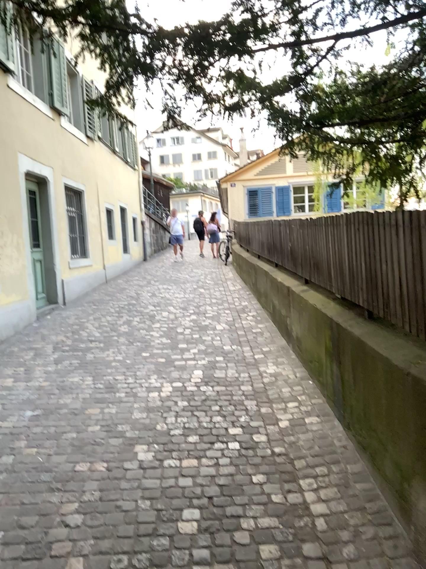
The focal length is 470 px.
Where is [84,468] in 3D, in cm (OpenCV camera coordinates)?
(-76, 110, 280)

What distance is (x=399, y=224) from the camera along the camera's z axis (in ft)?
7.38

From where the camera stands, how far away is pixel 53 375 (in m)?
4.46

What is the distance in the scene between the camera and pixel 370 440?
8.28 ft

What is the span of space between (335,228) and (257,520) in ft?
6.38

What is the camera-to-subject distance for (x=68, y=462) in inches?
113

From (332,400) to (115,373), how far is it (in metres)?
2.11

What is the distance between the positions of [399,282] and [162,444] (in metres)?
1.81

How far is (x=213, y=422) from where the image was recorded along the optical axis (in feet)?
11.2

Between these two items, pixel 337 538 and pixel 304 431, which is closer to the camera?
pixel 337 538

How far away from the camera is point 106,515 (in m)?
2.37

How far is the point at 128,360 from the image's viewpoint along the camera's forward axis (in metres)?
4.92

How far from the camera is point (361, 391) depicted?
2631mm

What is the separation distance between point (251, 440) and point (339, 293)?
123cm

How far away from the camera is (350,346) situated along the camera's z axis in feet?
9.23

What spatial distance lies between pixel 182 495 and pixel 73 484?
0.63 metres

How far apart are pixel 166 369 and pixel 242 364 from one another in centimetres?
74

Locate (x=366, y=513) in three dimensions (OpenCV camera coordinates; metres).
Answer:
(0.74, 1.11, 2.29)

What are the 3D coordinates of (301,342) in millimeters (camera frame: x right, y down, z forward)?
(823, 556, 4441)
